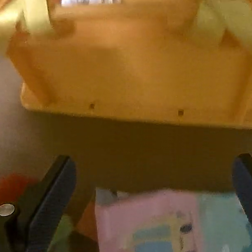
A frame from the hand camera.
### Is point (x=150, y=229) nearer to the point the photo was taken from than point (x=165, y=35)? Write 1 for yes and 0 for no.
0

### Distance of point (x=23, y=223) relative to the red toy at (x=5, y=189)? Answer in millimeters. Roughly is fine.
133 mm

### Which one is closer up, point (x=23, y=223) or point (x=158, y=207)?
point (x=23, y=223)

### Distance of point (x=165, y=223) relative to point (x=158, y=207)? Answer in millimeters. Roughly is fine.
16 mm

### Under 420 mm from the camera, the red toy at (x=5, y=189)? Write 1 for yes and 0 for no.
1

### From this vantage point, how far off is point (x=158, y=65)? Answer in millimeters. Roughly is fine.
204 mm

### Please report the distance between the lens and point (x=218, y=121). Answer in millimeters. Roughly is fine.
240 mm

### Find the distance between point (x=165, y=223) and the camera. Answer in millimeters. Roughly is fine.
202 mm

